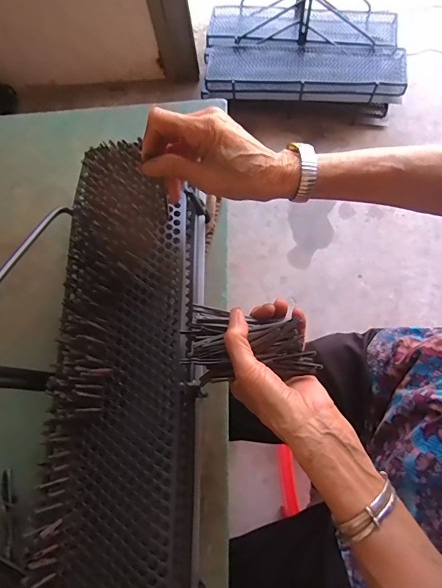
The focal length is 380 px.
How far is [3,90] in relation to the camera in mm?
1457

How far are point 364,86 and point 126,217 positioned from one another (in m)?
1.157

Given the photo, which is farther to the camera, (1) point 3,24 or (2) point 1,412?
(1) point 3,24

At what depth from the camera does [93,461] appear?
0.375 m

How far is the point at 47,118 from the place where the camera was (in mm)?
642

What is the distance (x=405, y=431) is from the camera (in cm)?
39.6

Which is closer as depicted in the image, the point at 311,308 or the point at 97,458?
the point at 97,458

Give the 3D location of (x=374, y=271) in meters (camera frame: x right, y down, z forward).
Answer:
(0.470, -0.068, 1.156)

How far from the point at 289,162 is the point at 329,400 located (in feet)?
0.716

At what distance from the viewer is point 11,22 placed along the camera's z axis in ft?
4.363

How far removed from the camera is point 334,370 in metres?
0.492

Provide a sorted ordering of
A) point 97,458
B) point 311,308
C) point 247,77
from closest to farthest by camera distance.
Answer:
point 97,458 → point 311,308 → point 247,77

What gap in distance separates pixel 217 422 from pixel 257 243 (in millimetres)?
787

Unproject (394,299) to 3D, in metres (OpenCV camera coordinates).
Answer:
(0.515, 0.017, 1.119)

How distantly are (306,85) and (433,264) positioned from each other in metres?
0.708

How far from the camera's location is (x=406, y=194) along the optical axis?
0.370 meters

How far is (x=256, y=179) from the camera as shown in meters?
0.347

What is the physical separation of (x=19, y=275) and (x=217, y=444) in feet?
1.230

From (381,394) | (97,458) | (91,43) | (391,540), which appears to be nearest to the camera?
(391,540)

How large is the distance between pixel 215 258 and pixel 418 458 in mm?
333

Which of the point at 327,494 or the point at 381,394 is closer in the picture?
the point at 327,494

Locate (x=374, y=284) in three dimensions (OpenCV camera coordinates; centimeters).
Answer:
(46.6, -3.0, 114.5)

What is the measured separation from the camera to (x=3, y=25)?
1339 mm
